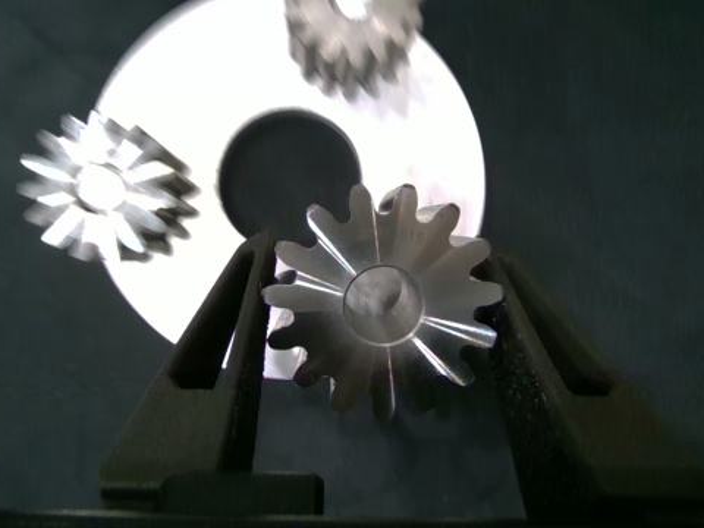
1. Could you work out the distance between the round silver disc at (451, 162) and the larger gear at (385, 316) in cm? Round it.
9 cm
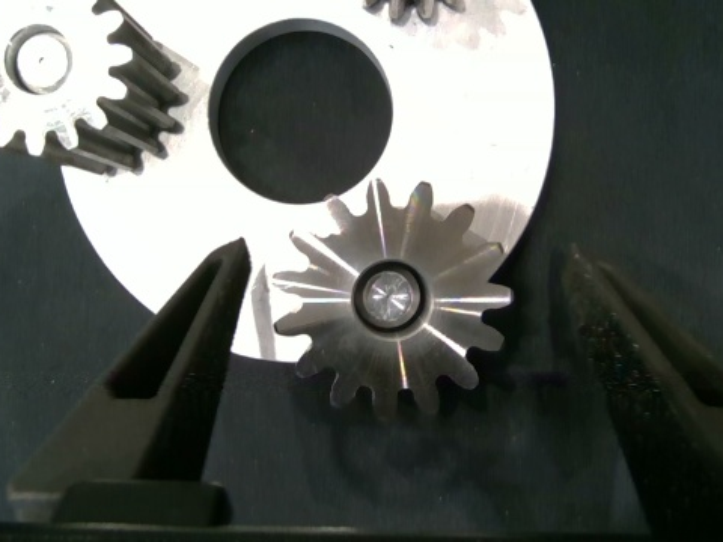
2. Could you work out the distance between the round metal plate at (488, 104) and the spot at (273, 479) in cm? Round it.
12 cm
